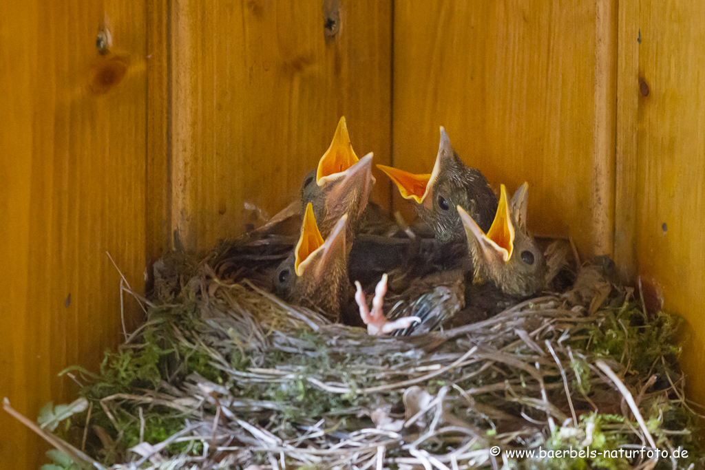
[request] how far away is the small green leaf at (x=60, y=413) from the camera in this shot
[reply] roughly 22.8 cm
